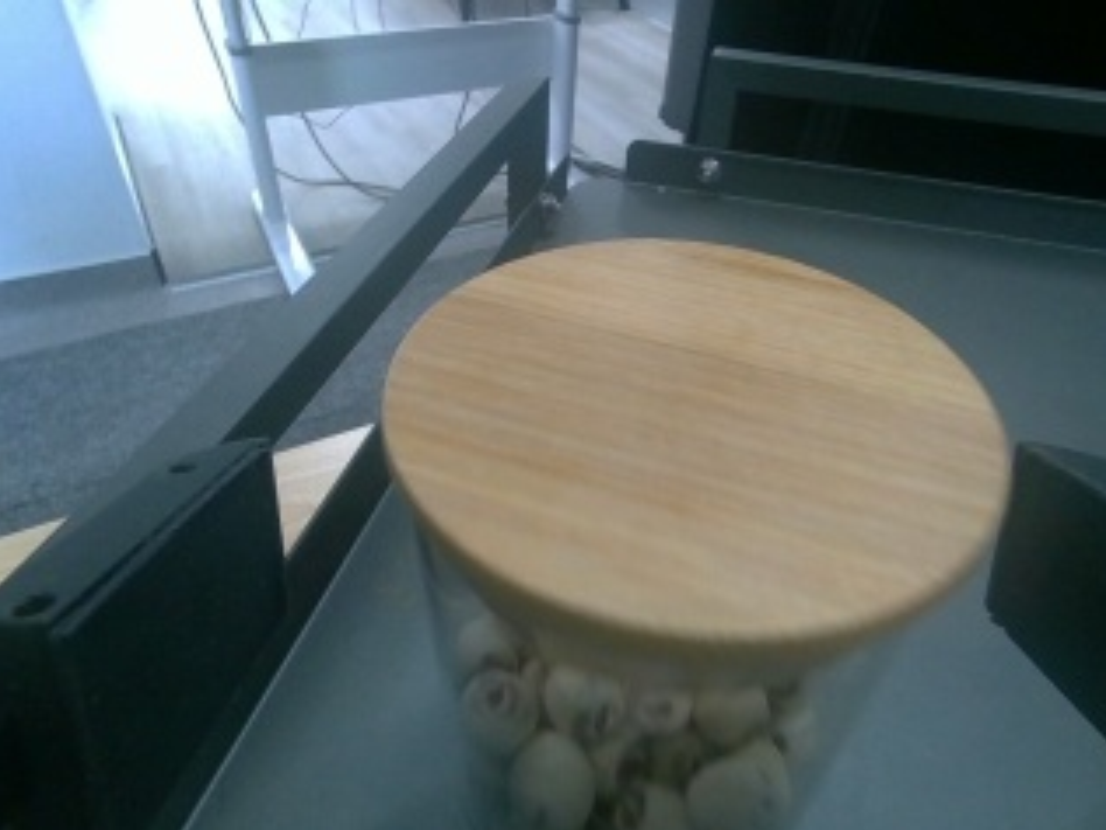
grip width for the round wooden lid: 6 centimetres
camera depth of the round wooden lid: 8 centimetres
